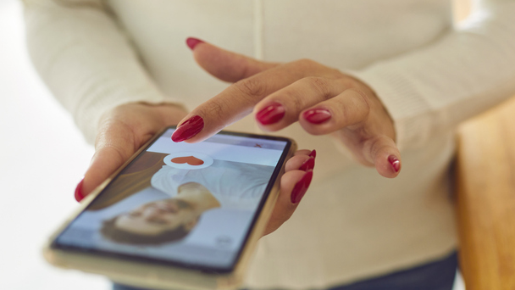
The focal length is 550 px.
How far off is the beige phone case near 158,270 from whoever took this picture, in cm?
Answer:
Approximately 21.3 centimetres.
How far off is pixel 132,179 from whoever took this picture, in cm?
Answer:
Approximately 25.5 centimetres.
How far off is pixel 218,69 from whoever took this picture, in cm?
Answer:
Approximately 31.2 centimetres.
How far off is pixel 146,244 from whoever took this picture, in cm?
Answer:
Approximately 21.8 centimetres.
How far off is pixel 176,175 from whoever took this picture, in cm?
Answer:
Approximately 25.9 centimetres.
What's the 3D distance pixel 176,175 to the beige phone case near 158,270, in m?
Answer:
They're about 0.058 metres apart.
